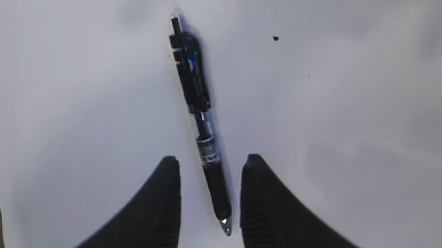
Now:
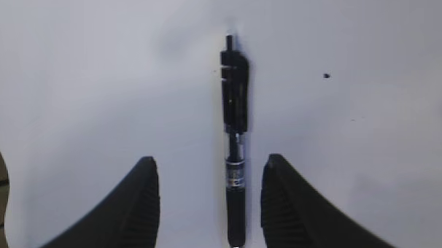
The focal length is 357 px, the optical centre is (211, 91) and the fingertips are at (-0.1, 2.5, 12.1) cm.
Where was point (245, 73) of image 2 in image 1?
[196, 52]
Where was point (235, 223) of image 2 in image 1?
[217, 196]
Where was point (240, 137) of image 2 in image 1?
[205, 114]
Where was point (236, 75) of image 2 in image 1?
[188, 56]
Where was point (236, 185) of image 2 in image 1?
[211, 161]
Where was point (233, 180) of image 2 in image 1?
[207, 157]
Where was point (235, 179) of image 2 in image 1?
[208, 155]
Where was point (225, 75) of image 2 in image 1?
[177, 58]
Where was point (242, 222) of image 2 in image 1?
[224, 192]
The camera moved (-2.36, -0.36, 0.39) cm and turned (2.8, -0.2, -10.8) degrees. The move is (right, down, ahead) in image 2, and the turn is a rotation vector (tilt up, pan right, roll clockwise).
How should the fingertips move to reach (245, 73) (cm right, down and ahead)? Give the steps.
In image 1: (196, 52)
Lens distortion: small
With the camera's turn undone = (196, 52) rotated by (-2.8, 0.2, 10.8) degrees = (203, 67)
Parallax in x = 203 - 245 = -42 px
Pixels from centre = 203 - 211 = -8 px
Depth = (focal length * move right - pixels from centre * move ahead) / parallax = (357 * (-2.36) - (-8) * 0.39) / (-42) = (-842.52 - (-3.12)) / (-42) = -839.4 / (-42) = 20.0 cm
Right of the camera = (x - centre x) * depth / focal length = (245 - 211) * 20.0 / 357 = 1.9 cm
Down from the camera = (y - centre y) * depth / focal length = (73 - 91) * 20.0 / 357 = -1.0 cm
Offset = (right, down, depth) - fingertips = (1.9, -1.0, 20.0) - (-0.1, 2.5, 12.1) = (2.0, -3.5, 7.9) cm
Is that point where the fingertips would close? no
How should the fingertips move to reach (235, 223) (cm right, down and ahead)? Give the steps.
In image 1: (217, 196)
Lens distortion: small
With the camera's turn undone = (217, 196) rotated by (-2.8, 0.2, 10.8) degrees = (197, 215)
Parallax in x = 197 - 235 = -38 px
Pixels from centre = 197 - 211 = -14 px
Depth = (focal length * move right - pixels from centre * move ahead) / parallax = (357 * (-2.36) - (-14) * 0.39) / (-38) = (-842.52 - (-5.46)) / (-38) = -837.06 / (-38) = 22.0 cm
Right of the camera = (x - centre x) * depth / focal length = (235 - 211) * 22.0 / 357 = 1.5 cm
Down from the camera = (y - centre y) * depth / focal length = (223 - 91) * 22.0 / 357 = 8.1 cm
Offset = (right, down, depth) - fingertips = (1.5, 8.1, 22.0) - (-0.1, 2.5, 12.1) = (1.6, 5.6, 9.9) cm
Is that point where the fingertips would close? no
